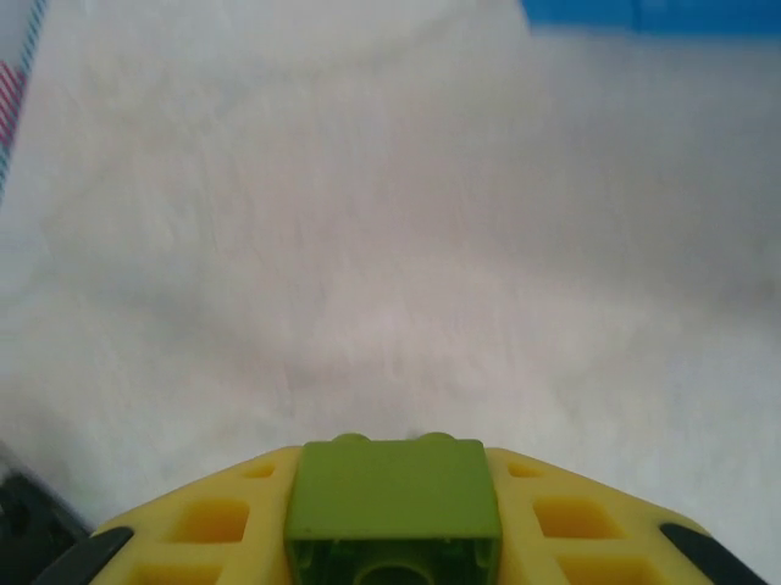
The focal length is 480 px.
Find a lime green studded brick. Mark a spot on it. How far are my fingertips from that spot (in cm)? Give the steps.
Where the fingertips would meet: at (392, 474), depth ≈ 9.3 cm
Lime green studded brick: at (386, 512), depth ≈ 6.5 cm
Forward = object depth - fingertip depth = 6.5 - 9.3 = -2.8 cm
Right of the fingertips ≈ -0.1 cm
Down from the fingertips ≈ -0.5 cm
Total distance = √(forward² + right² + down²) = √((-2.8)² + (-0.1)² + (-0.5)²) = 2.8 cm
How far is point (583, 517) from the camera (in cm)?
6.5
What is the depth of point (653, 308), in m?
0.197
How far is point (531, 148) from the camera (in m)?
0.228
